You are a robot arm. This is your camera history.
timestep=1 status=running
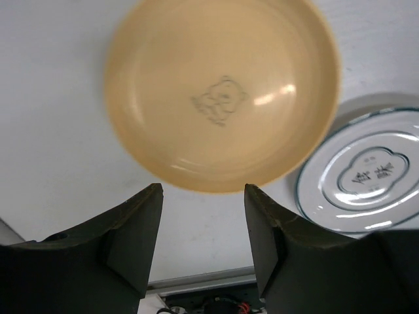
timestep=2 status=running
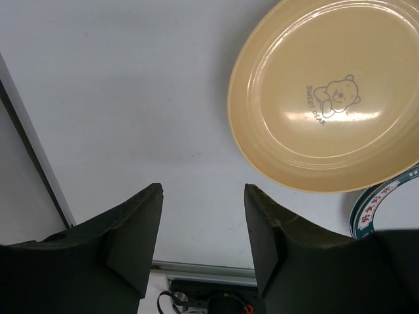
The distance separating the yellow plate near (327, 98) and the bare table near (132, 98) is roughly 198 millimetres.
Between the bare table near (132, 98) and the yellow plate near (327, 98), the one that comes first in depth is the yellow plate.
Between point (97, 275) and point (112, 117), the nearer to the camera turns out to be point (97, 275).
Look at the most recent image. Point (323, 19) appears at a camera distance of 199 millimetres.
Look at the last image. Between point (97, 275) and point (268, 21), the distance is 196 millimetres.
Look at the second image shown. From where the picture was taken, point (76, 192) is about 368 millimetres away.
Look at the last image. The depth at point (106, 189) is 356 millimetres.
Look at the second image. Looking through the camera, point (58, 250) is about 51 millimetres away.
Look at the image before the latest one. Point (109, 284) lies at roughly 76 millimetres from the camera.
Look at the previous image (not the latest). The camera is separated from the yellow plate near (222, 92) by 231 millimetres.
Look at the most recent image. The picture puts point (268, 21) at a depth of 190 millimetres.
